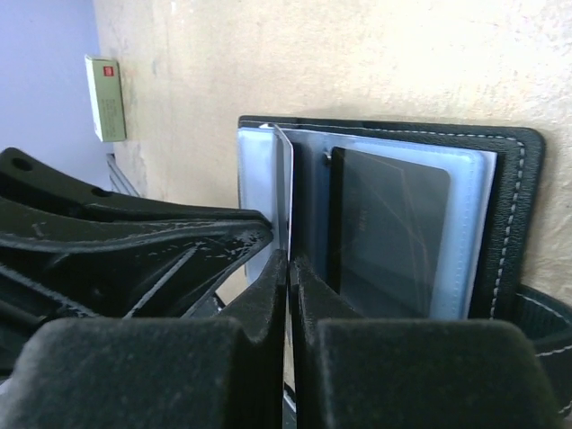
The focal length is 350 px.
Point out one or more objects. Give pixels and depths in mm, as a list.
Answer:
- thin sheet (284,178): 160 mm

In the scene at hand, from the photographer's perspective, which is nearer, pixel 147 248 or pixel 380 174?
pixel 380 174

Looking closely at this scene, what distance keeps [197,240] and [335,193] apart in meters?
0.066

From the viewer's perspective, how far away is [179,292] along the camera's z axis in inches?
6.70

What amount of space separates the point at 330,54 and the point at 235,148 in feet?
0.337

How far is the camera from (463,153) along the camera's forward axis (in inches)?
3.61

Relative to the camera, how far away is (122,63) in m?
0.467

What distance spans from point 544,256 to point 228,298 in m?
0.239

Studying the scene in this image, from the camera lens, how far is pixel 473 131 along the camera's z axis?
0.093 meters

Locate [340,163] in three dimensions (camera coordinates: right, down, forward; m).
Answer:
(0.021, -0.019, 0.134)

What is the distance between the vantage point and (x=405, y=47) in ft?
0.362

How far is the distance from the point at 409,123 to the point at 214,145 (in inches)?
6.72

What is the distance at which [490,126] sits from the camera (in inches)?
3.60

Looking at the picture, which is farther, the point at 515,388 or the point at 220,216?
the point at 220,216

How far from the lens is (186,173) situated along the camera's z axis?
1.046 feet

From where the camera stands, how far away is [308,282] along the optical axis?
10.3 centimetres

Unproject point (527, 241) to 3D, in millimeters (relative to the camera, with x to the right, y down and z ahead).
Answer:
(63, 7, 89)

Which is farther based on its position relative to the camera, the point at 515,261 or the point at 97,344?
the point at 515,261
